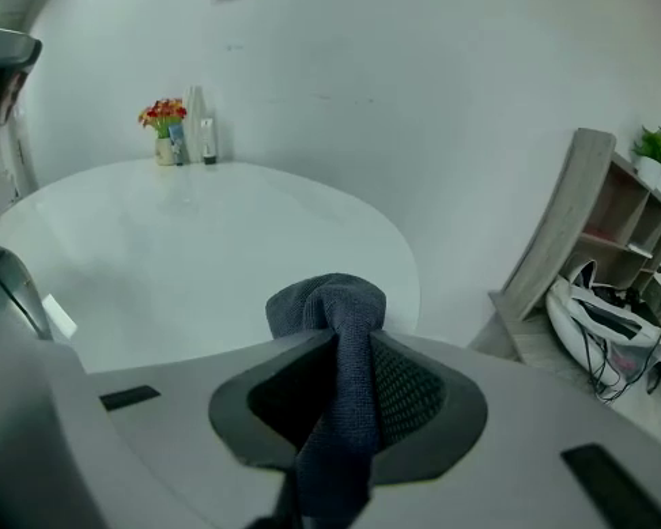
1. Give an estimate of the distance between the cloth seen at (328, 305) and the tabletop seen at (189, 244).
20.1 cm or so.
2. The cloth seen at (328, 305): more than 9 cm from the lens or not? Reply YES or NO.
YES.
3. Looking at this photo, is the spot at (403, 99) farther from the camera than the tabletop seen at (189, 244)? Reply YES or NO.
YES.
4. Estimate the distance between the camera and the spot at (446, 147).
Its depth is about 40.4 cm.
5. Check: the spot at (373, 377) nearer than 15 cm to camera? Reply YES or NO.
YES.
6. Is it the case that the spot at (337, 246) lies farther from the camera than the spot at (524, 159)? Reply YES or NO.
NO.
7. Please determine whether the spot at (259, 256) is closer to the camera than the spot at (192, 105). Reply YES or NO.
YES.
